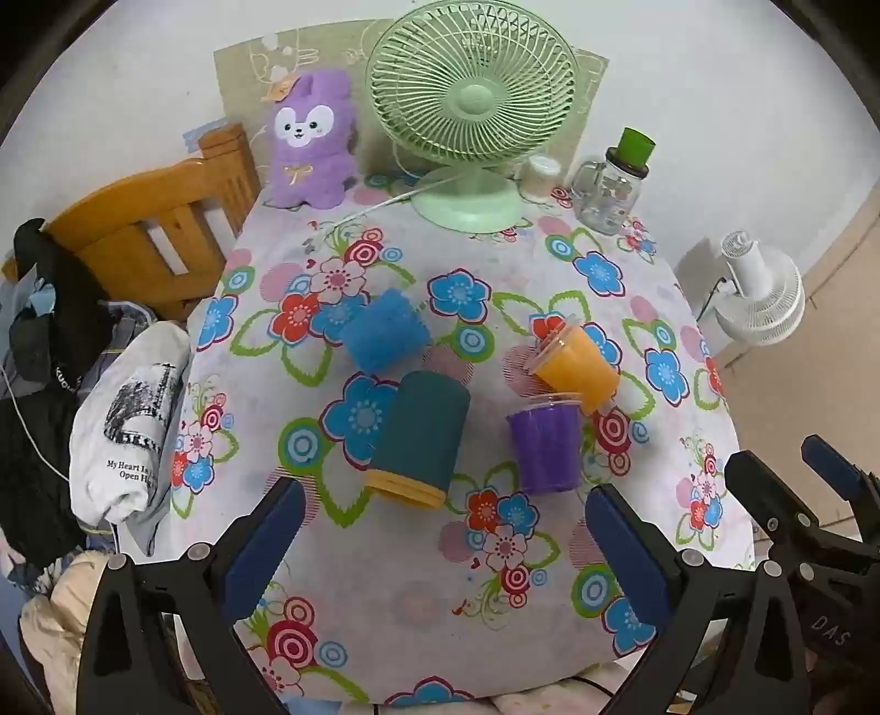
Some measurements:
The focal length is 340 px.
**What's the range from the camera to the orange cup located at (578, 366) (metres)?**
0.299 metres

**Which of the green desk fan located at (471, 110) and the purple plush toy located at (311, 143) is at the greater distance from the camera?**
the purple plush toy

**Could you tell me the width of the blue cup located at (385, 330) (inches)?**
2.9 inches

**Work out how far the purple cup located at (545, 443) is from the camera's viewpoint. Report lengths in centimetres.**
26.4 centimetres

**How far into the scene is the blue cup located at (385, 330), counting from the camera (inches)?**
11.7 inches

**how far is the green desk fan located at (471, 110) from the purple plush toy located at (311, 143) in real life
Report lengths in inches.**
9.6 inches

